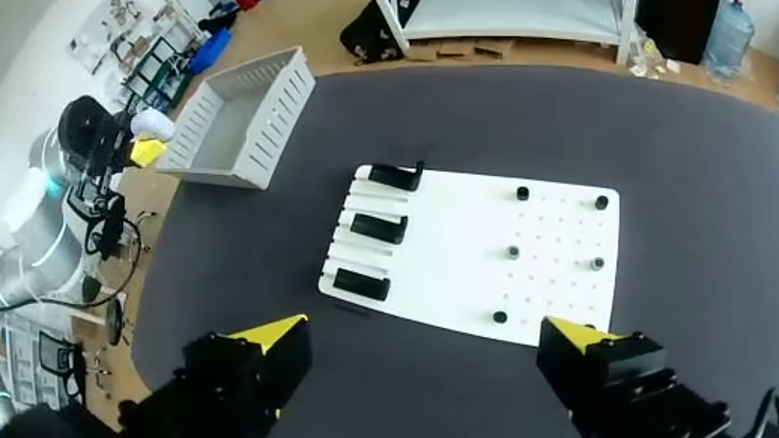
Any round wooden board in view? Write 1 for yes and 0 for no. 0
